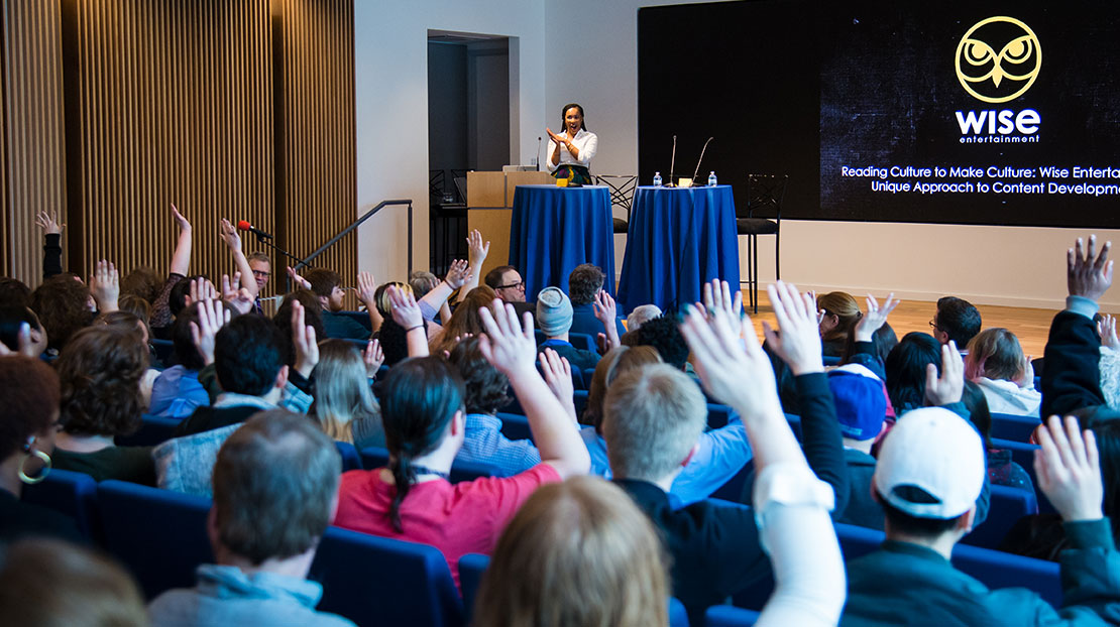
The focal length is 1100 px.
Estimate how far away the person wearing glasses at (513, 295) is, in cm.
574.6
